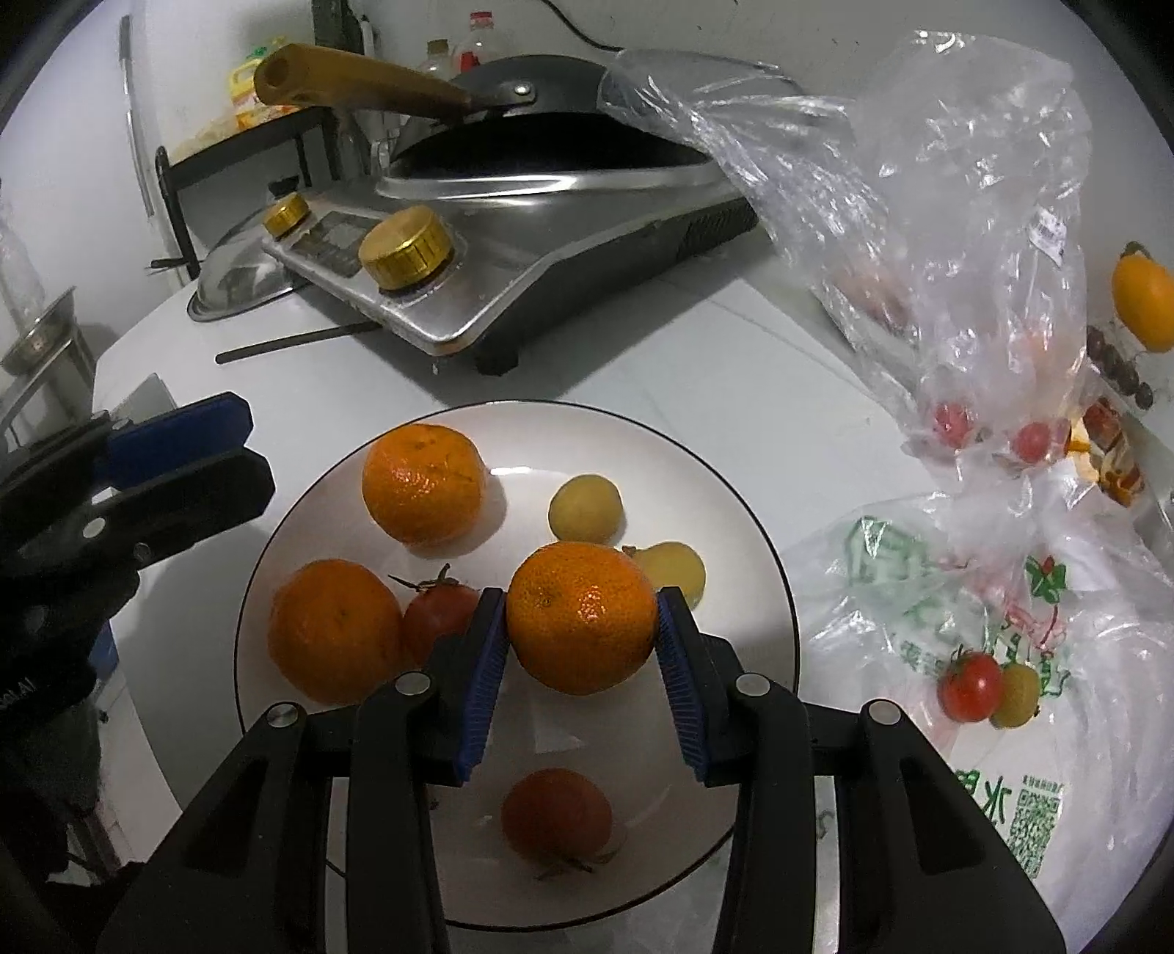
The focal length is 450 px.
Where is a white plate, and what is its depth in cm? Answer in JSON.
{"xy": [617, 737], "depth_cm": 12.1}
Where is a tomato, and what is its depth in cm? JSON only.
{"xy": [442, 607], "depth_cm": 12.2}
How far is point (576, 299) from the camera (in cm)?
24.4
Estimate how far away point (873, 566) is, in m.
0.15
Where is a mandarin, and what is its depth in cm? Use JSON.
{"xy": [580, 607], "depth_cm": 10.1}
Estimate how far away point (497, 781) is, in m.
0.11
